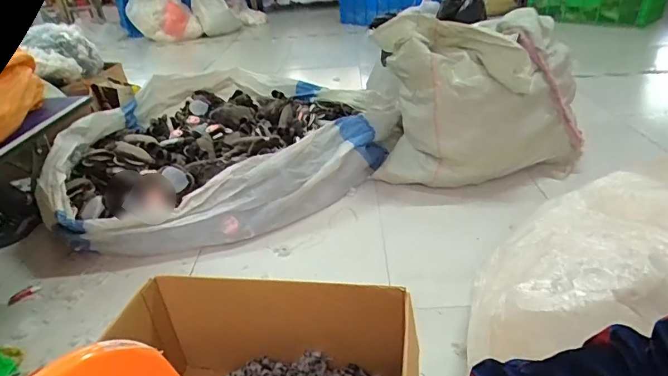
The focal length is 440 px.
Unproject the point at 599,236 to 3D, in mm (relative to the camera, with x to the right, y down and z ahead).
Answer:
(548, 101, 899)

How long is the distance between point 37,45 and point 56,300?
1253mm

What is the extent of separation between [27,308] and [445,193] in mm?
1350

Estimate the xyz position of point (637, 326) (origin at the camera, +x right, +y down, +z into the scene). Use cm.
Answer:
(37.2, 16.9, 53.4)

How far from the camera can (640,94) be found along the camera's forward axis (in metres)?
2.26

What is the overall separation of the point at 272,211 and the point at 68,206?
0.61m

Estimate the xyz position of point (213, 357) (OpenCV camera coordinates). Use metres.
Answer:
(-0.280, 0.394, 1.010)

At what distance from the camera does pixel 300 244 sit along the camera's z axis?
1403 millimetres

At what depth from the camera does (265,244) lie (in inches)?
54.05

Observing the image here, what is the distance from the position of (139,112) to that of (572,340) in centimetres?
182.7

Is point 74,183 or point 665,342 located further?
point 74,183

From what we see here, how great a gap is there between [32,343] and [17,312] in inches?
6.41

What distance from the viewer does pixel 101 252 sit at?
1.35 m

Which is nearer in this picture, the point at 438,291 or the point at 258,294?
the point at 258,294

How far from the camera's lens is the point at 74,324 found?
1.14 m

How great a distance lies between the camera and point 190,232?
1325 millimetres

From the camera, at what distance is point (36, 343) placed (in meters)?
1.09

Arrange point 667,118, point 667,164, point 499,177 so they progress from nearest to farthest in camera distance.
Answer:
1. point 667,164
2. point 499,177
3. point 667,118

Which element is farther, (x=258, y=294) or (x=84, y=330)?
(x=84, y=330)

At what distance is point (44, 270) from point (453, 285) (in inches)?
48.59

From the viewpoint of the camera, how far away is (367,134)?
156.3 cm

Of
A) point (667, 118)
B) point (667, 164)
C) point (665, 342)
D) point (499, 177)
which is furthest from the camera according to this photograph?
point (667, 118)

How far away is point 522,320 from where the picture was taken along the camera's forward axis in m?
0.67
